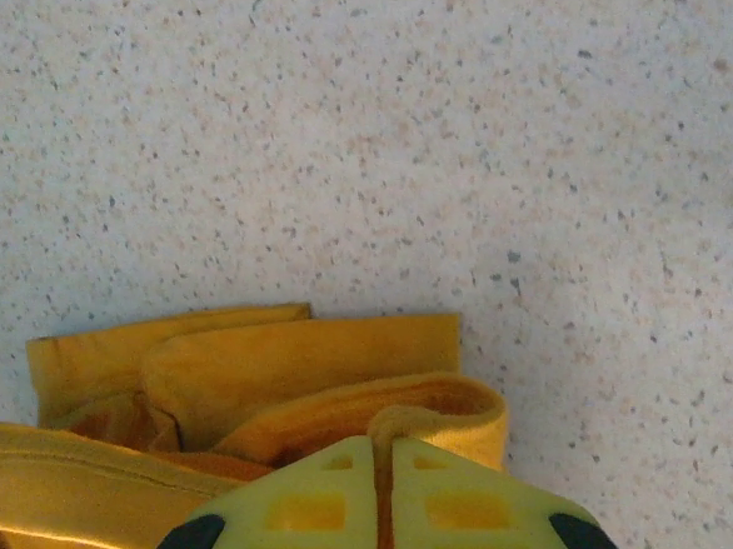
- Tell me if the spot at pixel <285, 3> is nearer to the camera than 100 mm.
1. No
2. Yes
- 1.
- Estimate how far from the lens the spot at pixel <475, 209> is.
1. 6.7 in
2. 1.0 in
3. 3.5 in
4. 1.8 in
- 1.
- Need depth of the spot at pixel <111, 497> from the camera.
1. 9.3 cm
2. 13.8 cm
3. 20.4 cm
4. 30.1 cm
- 2.
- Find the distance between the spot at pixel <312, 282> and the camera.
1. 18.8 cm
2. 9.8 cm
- 1.
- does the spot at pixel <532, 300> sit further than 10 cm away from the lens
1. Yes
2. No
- 1.
